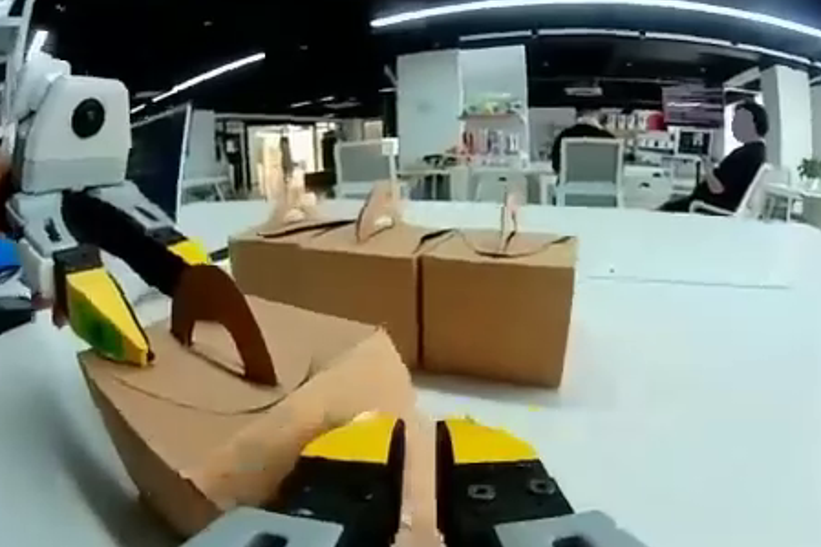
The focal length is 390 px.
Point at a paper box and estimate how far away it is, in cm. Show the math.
Location: (498, 286)
Opposite edges: (422, 286), (571, 303)
Span in the image = sqrt((571 - 422)^2 + (303 - 286)^2) = 150 px
Physical span ≈ 9.2 cm
Distance = focal length * physical span / span in the image = 390 * 9.2 / 150 = 23.9 cm
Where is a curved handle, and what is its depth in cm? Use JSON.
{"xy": [205, 295], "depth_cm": 12.8}
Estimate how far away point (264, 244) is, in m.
0.30
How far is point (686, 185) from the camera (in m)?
2.74
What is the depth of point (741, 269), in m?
0.41
